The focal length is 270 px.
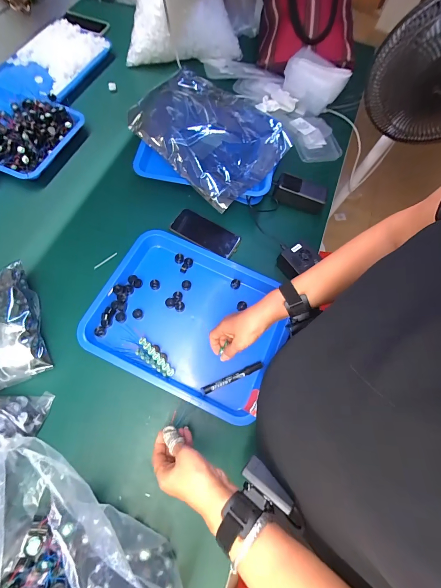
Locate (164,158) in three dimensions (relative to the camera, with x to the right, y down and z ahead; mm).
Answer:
(-132, -320, 634)

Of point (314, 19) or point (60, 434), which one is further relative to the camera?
point (314, 19)

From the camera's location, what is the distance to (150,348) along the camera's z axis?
0.531 meters

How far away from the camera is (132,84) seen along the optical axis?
2.577ft

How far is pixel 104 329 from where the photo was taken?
0.551 m

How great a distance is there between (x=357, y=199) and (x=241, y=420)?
145.4cm

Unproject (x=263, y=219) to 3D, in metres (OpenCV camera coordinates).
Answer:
(0.107, -0.188, 0.686)

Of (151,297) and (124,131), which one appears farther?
(124,131)

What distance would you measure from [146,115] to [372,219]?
57.31 inches

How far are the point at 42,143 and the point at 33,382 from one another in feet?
1.845

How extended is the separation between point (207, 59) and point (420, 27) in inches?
19.66

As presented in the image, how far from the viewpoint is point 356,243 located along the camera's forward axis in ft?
1.293

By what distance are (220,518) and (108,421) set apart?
284mm

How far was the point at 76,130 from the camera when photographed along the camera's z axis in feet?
2.209

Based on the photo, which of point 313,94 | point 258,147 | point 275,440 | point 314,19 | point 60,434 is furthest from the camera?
point 314,19

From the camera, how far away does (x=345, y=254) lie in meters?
0.398

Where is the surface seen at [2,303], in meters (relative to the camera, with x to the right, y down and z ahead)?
(-0.407, 0.017, 0.497)

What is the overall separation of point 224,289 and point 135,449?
0.355 metres

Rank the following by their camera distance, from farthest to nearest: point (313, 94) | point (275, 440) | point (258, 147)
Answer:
point (313, 94) > point (258, 147) > point (275, 440)

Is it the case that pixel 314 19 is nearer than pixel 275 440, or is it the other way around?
pixel 275 440

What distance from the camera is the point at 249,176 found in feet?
2.135

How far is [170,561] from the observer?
1.372ft

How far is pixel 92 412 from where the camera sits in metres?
0.504
